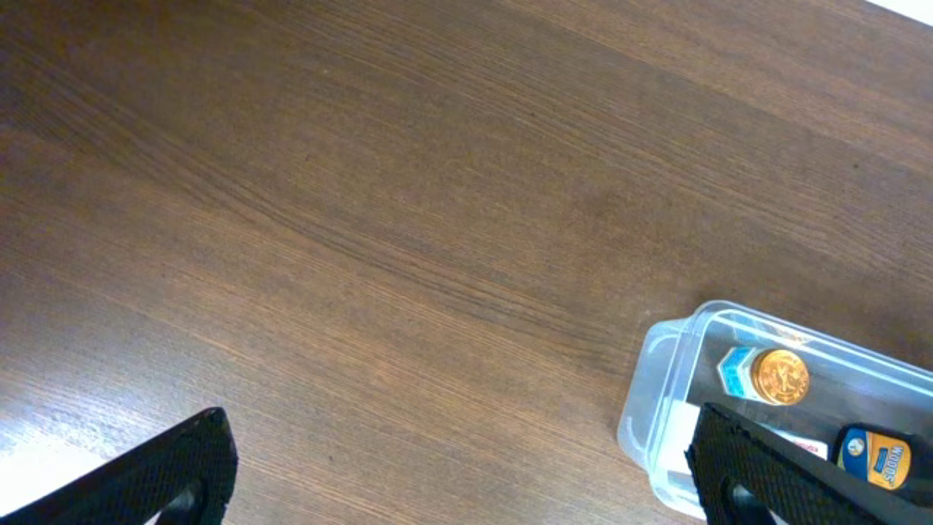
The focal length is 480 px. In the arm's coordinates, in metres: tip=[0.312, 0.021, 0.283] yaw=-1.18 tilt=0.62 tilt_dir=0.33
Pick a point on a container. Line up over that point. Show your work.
Container: at (678, 350)
Going straight down, the gripper lands at: (450, 362)
Offset right in the picture ≈ 0.146 m
Offset up in the picture ≈ 0.013 m
Picture right, in the arm's axes = (cos(yaw), sin(yaw)) = (cos(-1.18), sin(-1.18)) = (0.381, -0.925)
Picture up, in the arm's axes = (-sin(yaw), cos(yaw)) = (0.925, 0.381)
Move = offset right · picture right + offset up · picture up = 0.146 · (0.381, -0.925) + 0.013 · (0.925, 0.381) = (0.068, -0.130) m
Target = tip + move = (0.312, 0.021) + (0.068, -0.130) = (0.380, -0.109) m
Length of the move = √(0.068² + (-0.130)²) = 0.147 m
Lined up already (within 0.02 m)? 0.147 ≥ 0.02, so no
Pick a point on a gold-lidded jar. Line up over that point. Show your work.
Gold-lidded jar: at (779, 366)
Going straight down, the gripper lands at: (450, 362)
Offset right in the picture ≈ 0.238 m
Offset up in the picture ≈ 0.002 m
Picture right, in the arm's axes = (cos(yaw), sin(yaw)) = (cos(-1.18), sin(-1.18)) = (0.381, -0.925)
Picture up, in the arm's axes = (-sin(yaw), cos(yaw)) = (0.925, 0.381)
Move = offset right · picture right + offset up · picture up = 0.238 · (0.381, -0.925) + 0.002 · (0.925, 0.381) = (0.093, -0.219) m
Target = tip + move = (0.312, 0.021) + (0.093, -0.219) = (0.405, -0.198) m
Length of the move = √(0.093² + (-0.219)²) = 0.238 m
Lined up already (within 0.02 m)? 0.238 ≥ 0.02, so no
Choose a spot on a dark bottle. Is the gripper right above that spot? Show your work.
Dark bottle: at (882, 454)
Going straight down, the gripper lands at: (450, 362)
Offset right in the picture ≈ 0.335 m
Offset up in the picture ≈ -0.064 m
Picture right, in the arm's axes = (cos(yaw), sin(yaw)) = (cos(-1.18), sin(-1.18)) = (0.381, -0.925)
Picture up, in the arm's axes = (-sin(yaw), cos(yaw)) = (0.925, 0.381)
Move = offset right · picture right + offset up · picture up = 0.335 · (0.381, -0.925) + (-0.064) · (0.925, 0.381) = (0.068, -0.334) m
Target = tip + move = (0.312, 0.021) + (0.068, -0.334) = (0.380, -0.313) m
Length of the move = √(0.068² + (-0.334)²) = 0.341 m
Lined up (within 0.02 m)? 0.341 ≥ 0.02, so no
